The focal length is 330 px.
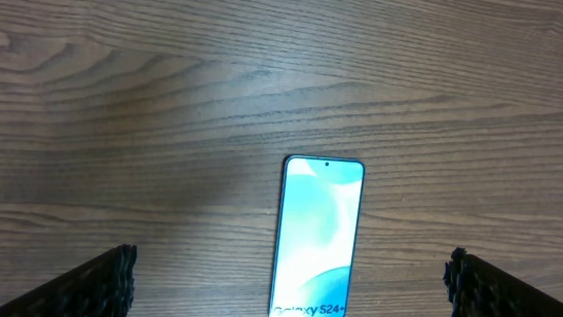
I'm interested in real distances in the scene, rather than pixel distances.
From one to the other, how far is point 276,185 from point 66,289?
23.1 cm

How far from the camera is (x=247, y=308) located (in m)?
0.310

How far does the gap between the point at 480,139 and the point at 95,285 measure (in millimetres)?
362

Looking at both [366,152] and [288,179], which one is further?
[366,152]

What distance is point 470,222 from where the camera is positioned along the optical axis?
351mm

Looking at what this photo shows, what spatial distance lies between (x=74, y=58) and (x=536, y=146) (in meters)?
0.452

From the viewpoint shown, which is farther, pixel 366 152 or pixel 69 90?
pixel 366 152

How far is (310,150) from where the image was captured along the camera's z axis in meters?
0.299

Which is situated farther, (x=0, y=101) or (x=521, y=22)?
(x=521, y=22)

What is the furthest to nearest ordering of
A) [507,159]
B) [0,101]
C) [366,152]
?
1. [507,159]
2. [366,152]
3. [0,101]

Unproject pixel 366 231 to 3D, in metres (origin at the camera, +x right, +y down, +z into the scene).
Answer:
(0.083, 0.070, 0.324)

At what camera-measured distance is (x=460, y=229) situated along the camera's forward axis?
0.349 m

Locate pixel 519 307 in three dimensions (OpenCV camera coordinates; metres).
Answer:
(0.051, 0.032, 0.070)

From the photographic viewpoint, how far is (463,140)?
0.332 metres

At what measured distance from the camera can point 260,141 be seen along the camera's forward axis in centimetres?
28.8

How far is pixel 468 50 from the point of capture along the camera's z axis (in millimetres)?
318

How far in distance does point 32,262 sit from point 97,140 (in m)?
0.107

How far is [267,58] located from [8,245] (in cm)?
24.5

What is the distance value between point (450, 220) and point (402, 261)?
6.8 centimetres

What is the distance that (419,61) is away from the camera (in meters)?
0.308

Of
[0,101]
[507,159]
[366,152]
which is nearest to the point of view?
[0,101]

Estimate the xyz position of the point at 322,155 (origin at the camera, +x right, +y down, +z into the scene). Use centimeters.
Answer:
(3.7, -0.3, 30.2)

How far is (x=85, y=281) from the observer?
75 millimetres
